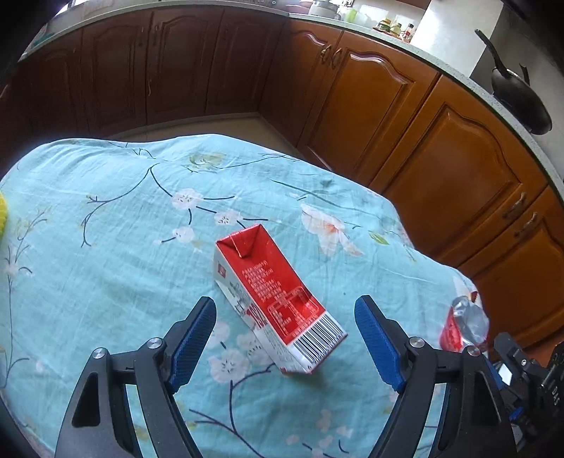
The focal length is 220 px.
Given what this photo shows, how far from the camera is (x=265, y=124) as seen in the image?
1.121m

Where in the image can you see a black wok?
(518, 99)

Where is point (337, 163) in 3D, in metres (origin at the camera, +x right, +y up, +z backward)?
(0.218, 0.313, -0.876)

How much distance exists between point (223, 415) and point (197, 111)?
3.664ft

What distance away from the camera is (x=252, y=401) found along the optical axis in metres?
0.106

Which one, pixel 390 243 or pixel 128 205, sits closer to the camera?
pixel 128 205

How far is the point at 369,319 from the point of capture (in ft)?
0.300

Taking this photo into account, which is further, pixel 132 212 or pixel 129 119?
pixel 129 119

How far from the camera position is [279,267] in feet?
0.382

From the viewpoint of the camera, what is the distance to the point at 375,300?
6.89 inches

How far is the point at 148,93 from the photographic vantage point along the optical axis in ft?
2.152

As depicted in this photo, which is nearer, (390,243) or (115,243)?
(115,243)

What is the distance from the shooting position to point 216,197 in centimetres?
18.8

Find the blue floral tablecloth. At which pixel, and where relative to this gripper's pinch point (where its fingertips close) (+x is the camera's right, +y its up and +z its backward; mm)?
[106,247], offset (-145, 27, -1)

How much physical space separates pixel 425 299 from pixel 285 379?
0.551ft

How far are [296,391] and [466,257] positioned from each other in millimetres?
725

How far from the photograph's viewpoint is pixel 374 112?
645 millimetres

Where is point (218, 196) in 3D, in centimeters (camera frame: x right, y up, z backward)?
(-6.1, 3.7, -19.0)

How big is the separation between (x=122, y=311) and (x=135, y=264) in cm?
3.7
